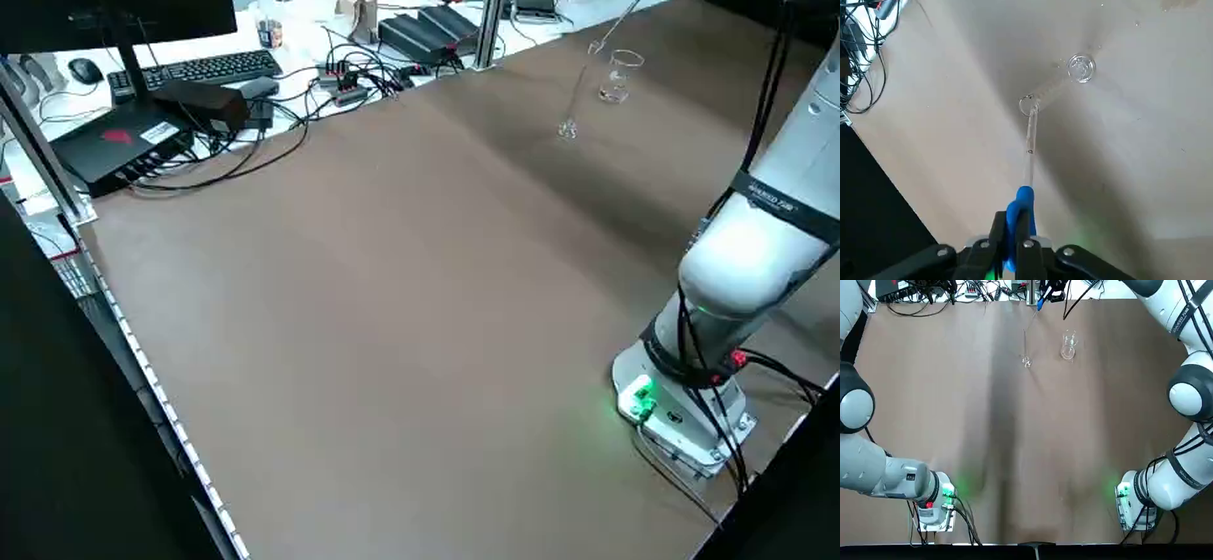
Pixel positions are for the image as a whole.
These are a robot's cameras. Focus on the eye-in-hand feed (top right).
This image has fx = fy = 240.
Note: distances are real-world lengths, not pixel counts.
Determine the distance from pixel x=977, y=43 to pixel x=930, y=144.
45.9 centimeters
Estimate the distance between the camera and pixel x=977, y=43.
60.3 centimeters
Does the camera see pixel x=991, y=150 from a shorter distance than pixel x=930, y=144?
yes
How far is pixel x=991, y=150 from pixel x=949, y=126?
17.4 centimeters
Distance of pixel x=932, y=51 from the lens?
68.8 centimeters
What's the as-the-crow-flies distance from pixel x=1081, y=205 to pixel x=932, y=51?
60.6 centimeters
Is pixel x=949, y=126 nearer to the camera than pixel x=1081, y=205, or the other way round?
pixel x=1081, y=205
